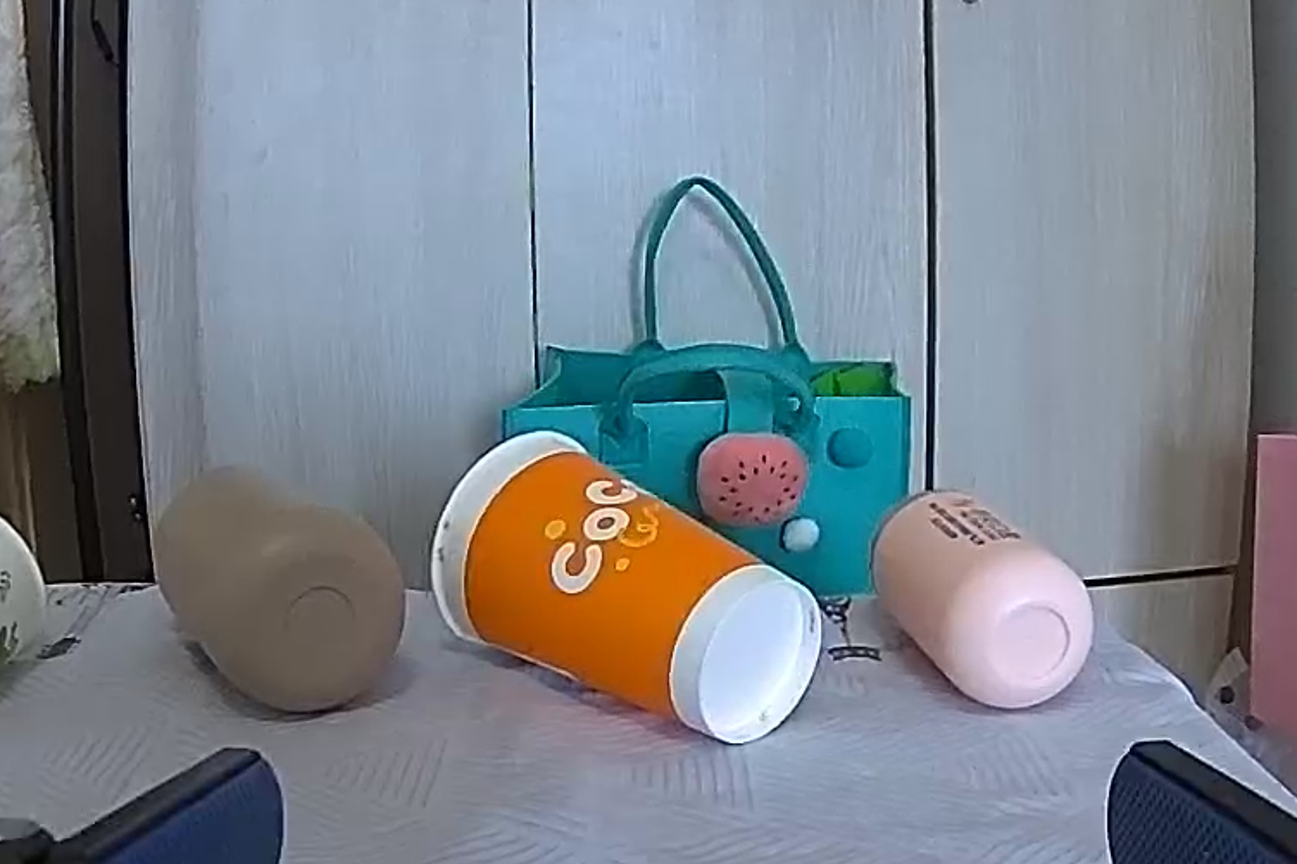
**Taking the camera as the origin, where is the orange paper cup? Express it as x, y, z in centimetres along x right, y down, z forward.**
[-4.1, 3.5, 44.7]

